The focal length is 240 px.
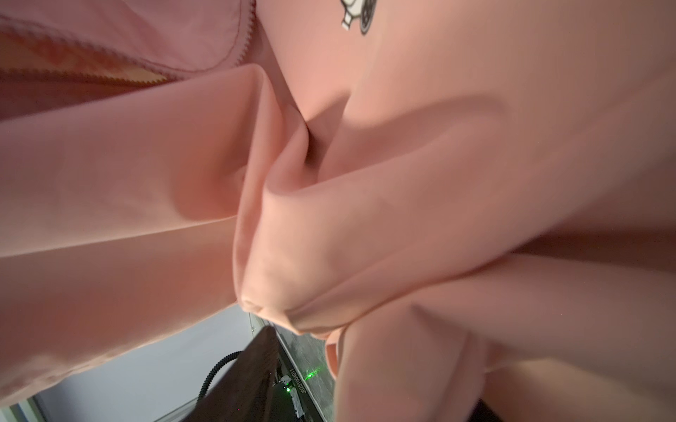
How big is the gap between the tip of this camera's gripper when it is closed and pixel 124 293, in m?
0.112

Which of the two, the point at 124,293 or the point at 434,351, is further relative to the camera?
the point at 124,293

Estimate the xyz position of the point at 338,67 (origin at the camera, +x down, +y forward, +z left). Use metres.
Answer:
(-0.053, 0.099, 0.001)

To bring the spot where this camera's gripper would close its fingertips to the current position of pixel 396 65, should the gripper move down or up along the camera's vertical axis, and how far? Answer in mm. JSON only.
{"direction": "up", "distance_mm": 91}

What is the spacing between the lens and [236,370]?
7.2 centimetres

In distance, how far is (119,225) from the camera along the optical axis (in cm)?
9.3

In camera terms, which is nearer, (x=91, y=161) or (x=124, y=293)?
(x=91, y=161)

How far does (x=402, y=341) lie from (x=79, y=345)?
15.6 centimetres

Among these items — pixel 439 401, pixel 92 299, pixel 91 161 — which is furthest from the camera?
pixel 92 299

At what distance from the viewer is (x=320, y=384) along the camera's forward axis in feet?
0.920

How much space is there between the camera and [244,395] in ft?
0.244

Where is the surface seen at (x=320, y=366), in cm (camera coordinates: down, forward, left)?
(17.3, 26.8, 2.3)

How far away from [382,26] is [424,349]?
96 mm

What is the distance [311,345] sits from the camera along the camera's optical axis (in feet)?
0.927

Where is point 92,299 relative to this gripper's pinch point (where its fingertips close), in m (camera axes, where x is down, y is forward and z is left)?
(-0.007, 0.021, 0.120)

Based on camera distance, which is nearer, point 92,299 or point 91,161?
point 91,161

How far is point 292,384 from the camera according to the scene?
34.8cm

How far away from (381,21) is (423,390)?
0.343 feet

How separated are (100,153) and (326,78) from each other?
0.089 meters

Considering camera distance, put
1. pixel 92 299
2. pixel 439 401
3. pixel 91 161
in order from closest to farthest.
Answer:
pixel 439 401, pixel 91 161, pixel 92 299

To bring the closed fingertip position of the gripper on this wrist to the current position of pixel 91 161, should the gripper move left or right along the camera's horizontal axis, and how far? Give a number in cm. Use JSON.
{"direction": "left", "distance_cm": 8.6}

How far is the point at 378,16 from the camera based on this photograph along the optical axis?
0.077 metres

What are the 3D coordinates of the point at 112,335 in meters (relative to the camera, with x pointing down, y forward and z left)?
(0.063, 0.121, 0.117)

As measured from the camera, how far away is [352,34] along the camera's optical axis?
8.8 cm

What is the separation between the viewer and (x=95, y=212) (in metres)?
0.087

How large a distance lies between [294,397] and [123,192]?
0.363 m
